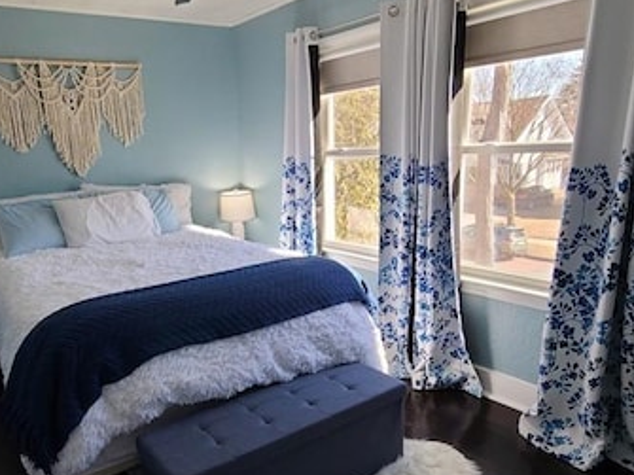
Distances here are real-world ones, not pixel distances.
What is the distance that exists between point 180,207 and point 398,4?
6.77 feet

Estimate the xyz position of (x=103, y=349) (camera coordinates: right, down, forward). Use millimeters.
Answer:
(-780, 407, 1732)

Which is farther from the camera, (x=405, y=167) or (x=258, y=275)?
(x=405, y=167)

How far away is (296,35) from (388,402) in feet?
8.41

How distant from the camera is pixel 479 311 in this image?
2.90 meters

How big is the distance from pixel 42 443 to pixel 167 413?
0.47 m

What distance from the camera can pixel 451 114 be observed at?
2.80m

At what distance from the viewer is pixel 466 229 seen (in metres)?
3.06

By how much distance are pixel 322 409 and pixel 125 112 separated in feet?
9.53

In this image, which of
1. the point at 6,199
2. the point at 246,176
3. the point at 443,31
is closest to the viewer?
the point at 443,31

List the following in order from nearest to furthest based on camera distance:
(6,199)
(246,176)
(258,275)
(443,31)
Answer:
(258,275) → (443,31) → (6,199) → (246,176)

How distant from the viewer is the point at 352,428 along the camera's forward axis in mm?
1956

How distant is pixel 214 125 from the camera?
434 cm

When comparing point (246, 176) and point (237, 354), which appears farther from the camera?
point (246, 176)

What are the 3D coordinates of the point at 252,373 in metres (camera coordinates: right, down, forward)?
(-0.27, 0.56, 2.03)

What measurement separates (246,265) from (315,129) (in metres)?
1.50

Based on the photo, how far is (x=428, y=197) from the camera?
287 centimetres

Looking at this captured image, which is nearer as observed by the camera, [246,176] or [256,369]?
[256,369]

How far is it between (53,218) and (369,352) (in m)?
2.27

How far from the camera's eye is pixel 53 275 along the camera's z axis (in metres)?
2.50

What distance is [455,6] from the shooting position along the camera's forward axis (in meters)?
2.72

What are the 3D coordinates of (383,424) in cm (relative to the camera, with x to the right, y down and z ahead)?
(26, 77, 207)

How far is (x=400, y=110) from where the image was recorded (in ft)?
10.0
